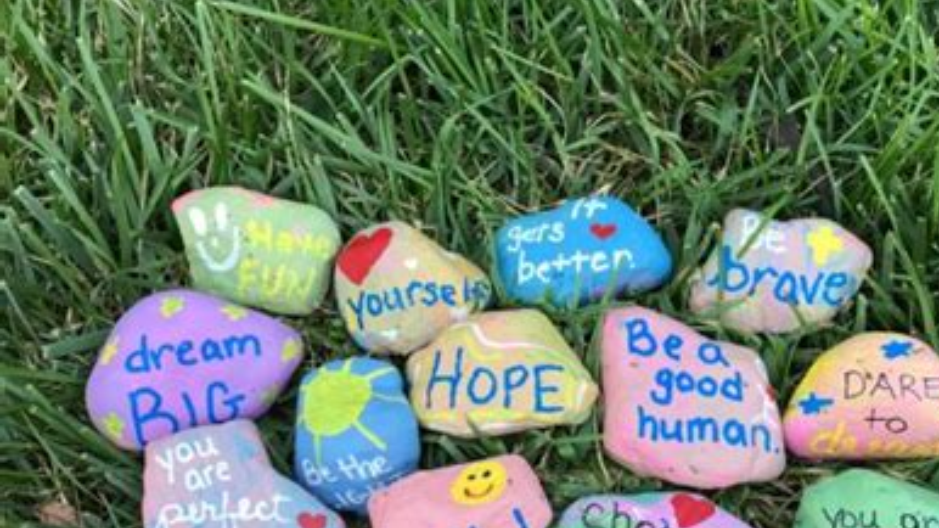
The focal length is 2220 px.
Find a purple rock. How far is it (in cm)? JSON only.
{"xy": [188, 366], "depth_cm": 88.3}
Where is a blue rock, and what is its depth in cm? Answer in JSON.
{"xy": [580, 254], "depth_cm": 90.5}
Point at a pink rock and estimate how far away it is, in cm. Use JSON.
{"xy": [879, 402], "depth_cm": 87.5}
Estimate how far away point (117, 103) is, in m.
0.956
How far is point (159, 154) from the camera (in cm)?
94.6
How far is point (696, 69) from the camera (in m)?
0.971
